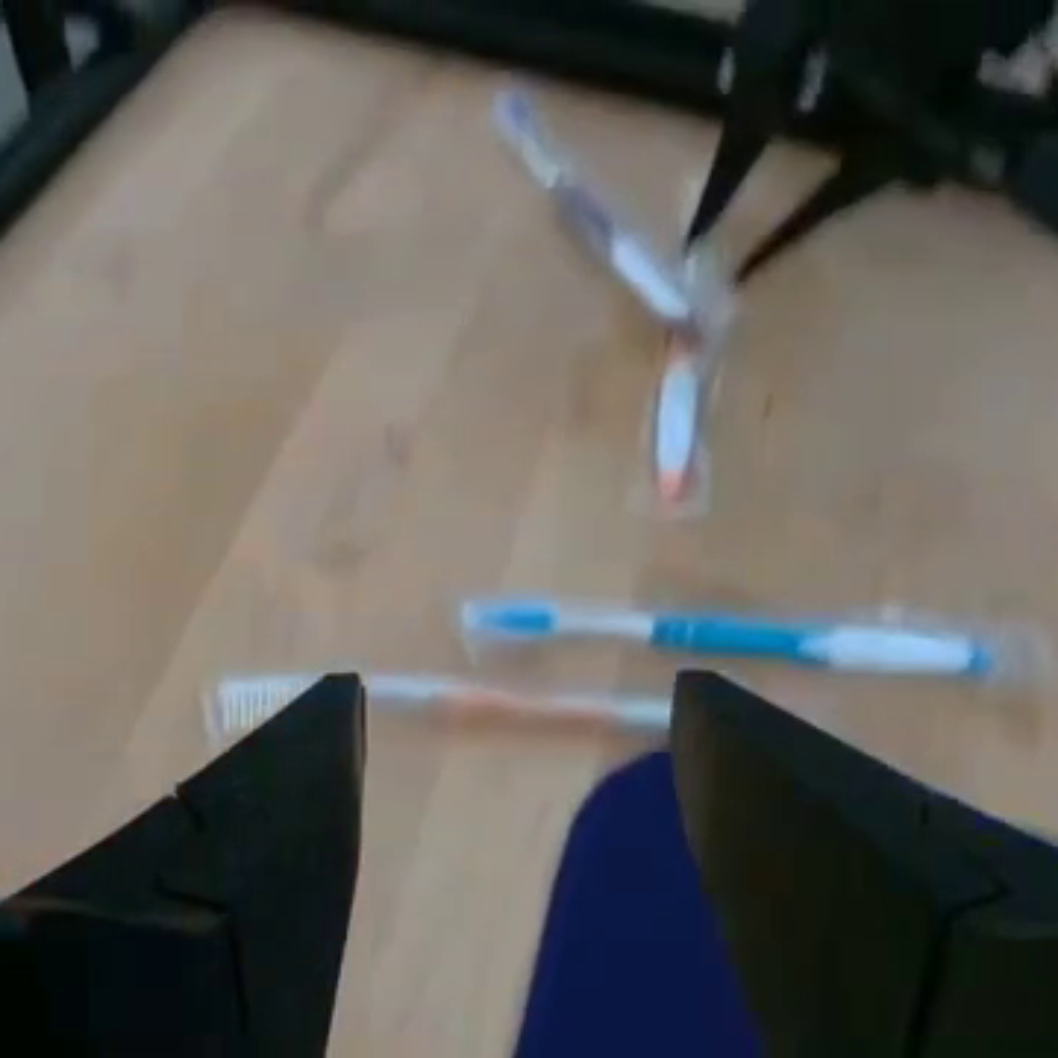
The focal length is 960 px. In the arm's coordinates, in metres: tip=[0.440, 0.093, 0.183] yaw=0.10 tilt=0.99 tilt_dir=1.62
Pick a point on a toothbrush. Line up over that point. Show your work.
Toothbrush: at (824, 645)
Going straight down, the gripper lands at: (410, 1011)
Offset right in the picture ≈ 0.138 m
Offset up in the picture ≈ 0.112 m
Picture right, in the arm's axes = (cos(yaw), sin(yaw)) = (cos(0.10), sin(0.10)) = (0.995, 0.100)
Picture up, in the arm's axes = (-sin(yaw), cos(yaw)) = (-0.100, 0.995)
Move = offset right × picture right + offset up × picture up = 0.138 × (0.995, 0.100) + 0.112 × (-0.100, 0.995) = (0.126, 0.125) m
New position = tip + move = (0.440, 0.093) + (0.126, 0.125) = (0.566, 0.218) m
Distance to move = √(0.126² + 0.125²) = 0.177 m
Lined up before the move (within 0.02 m)? 0.177 ≥ 0.02, so no
